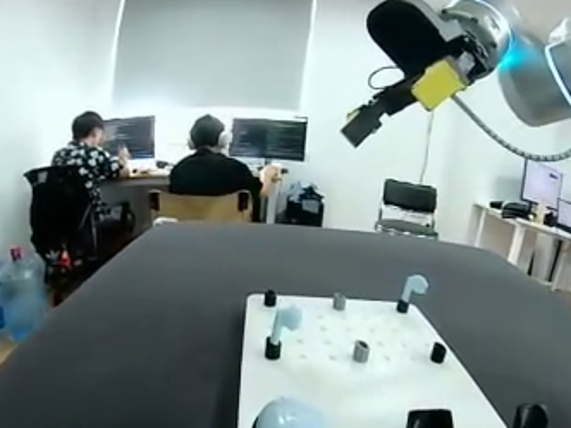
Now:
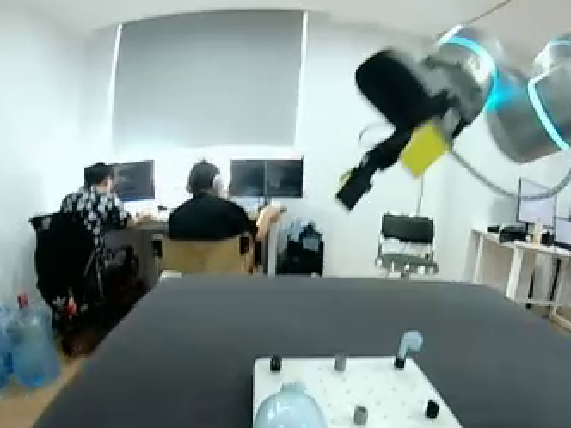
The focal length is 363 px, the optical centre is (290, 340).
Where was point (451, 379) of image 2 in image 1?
[457, 329]
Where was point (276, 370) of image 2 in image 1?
[270, 305]
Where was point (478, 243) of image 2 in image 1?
[480, 217]
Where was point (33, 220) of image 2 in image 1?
[29, 174]
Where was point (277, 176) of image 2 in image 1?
[280, 138]
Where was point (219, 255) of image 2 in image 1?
[217, 210]
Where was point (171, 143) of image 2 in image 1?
[173, 103]
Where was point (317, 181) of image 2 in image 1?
[319, 145]
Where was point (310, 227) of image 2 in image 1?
[311, 189]
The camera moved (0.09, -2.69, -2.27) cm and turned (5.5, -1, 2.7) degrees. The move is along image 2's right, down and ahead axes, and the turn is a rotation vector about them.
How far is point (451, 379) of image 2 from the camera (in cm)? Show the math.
In image 1: (457, 329)
Lens distortion: too large to triangulate
Depth ≈ 33.9 cm
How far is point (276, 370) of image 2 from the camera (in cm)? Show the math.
In image 1: (270, 305)
Lens distortion: small
With the camera's turn undone = (270, 305) rotated by (-5.5, 1, -2.7) degrees = (276, 341)
Disparity in y = 341 − 370 = -29 px
Pixels from centre = 341 − 340 = 1 px
Depth = (focal length × move down − pixels from centre × move ahead) / disparity = (363 × (-2.69) − 1 × (-2.27)) / (-29) = (-976.47 − (-2.27)) / (-29) = -974.2 / (-29) = 33.6 cm
